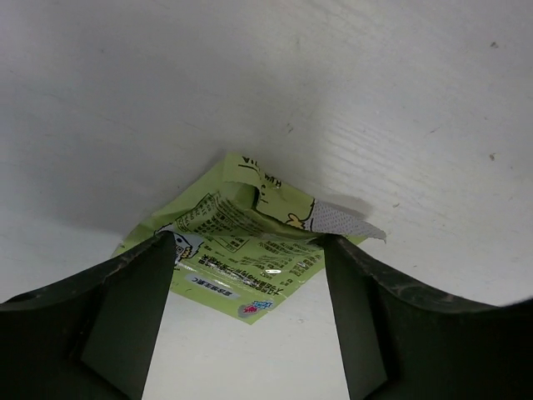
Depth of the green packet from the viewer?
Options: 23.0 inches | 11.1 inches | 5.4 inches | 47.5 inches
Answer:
5.4 inches
